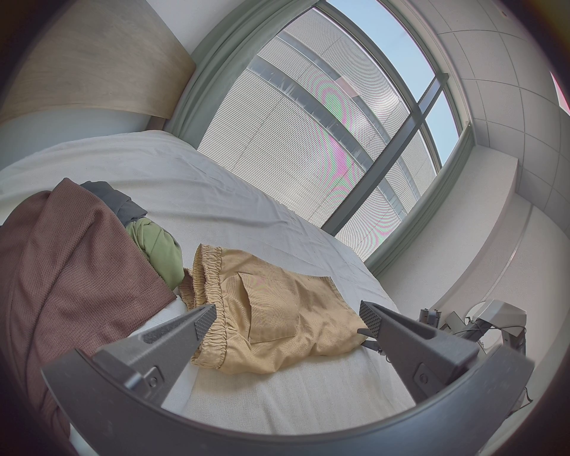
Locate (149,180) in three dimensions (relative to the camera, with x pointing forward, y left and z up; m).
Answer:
(0.329, 0.371, 0.132)

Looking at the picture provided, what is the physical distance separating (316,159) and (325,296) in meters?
1.075

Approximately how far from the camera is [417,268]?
1.518m

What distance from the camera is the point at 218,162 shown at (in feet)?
3.314

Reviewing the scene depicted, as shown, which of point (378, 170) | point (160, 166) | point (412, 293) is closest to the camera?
point (160, 166)

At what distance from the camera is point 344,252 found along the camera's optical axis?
1.182m

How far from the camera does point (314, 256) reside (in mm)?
694

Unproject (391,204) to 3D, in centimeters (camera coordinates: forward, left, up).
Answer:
(147.2, -117.0, 26.4)

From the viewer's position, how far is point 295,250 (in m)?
0.608

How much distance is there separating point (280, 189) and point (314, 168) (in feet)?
1.096

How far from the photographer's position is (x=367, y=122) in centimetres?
109.7

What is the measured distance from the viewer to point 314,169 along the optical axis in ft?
3.977

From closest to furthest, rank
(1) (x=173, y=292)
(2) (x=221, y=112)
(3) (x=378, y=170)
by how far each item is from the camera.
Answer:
(1) (x=173, y=292) → (2) (x=221, y=112) → (3) (x=378, y=170)

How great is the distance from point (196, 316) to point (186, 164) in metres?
0.710

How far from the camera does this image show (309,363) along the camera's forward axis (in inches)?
9.21

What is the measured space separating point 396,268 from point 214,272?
7.337ft

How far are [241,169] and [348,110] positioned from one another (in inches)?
39.51

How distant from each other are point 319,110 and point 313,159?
0.390 meters

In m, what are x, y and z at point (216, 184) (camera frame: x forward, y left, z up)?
(0.636, 0.300, 0.198)

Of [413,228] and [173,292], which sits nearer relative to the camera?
[173,292]

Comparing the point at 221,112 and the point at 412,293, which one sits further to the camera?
the point at 412,293

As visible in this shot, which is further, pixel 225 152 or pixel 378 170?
pixel 378 170

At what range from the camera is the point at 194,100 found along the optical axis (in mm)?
676
